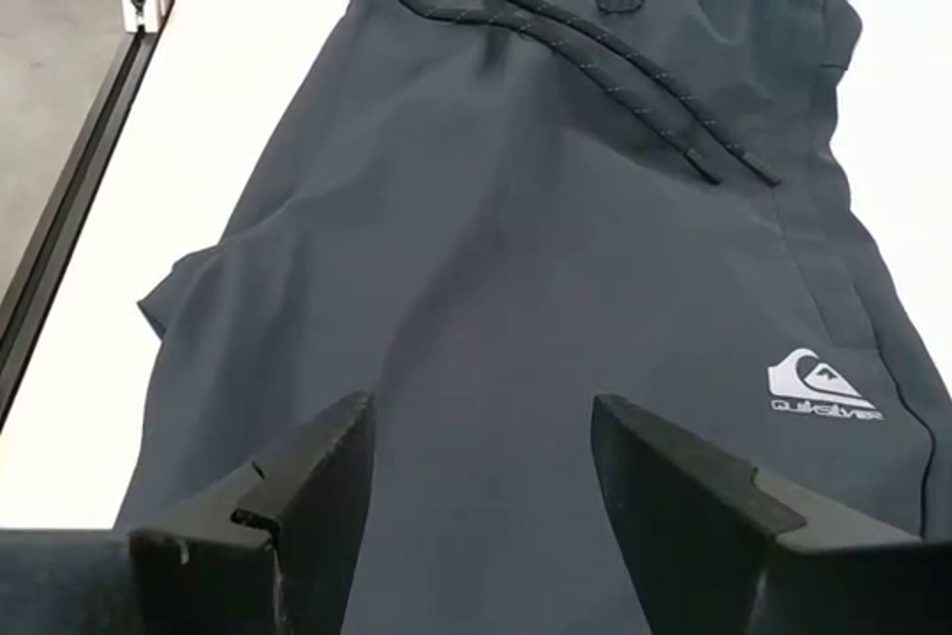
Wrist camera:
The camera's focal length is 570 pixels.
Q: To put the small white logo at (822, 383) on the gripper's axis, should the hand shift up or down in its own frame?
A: To aim directly at the small white logo at (822, 383), the end effector must shift, in its own frame, down.
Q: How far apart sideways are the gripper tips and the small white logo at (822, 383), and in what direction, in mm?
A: For the small white logo at (822, 383): 138 mm right.
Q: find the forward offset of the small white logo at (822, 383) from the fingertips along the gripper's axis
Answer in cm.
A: 9.5 cm from the fingertips.
